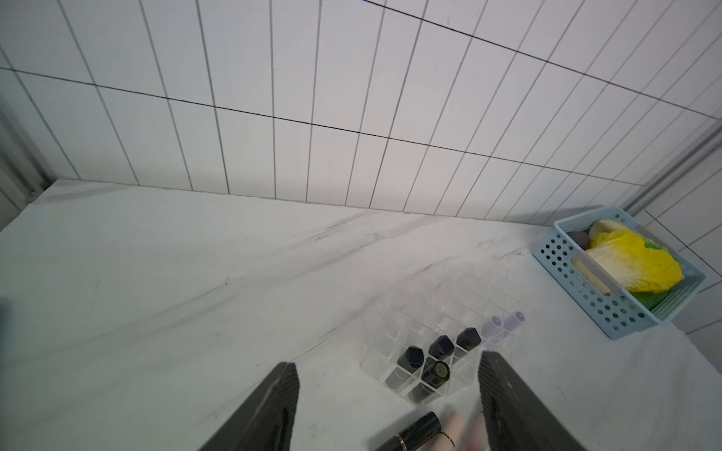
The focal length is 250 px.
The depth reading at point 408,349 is 269 mm.
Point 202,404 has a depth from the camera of 246 mm.
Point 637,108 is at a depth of 462 mm.
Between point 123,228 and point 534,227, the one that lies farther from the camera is point 534,227.
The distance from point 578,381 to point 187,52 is 674 mm.
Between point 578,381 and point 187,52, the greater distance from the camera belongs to point 578,381.
